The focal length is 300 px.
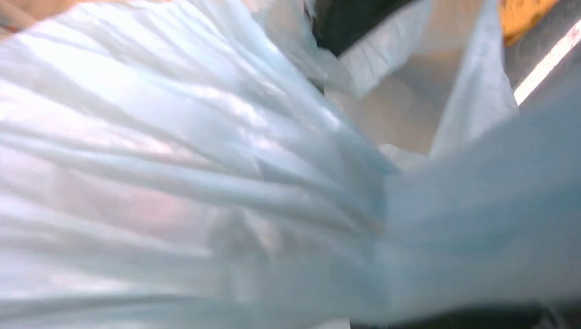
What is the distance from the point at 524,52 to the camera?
0.20 meters

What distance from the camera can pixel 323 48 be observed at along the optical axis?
0.332 ft

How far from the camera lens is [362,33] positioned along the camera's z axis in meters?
0.10

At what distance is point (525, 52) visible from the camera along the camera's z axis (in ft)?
0.65

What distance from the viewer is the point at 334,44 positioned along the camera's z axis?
0.10 metres
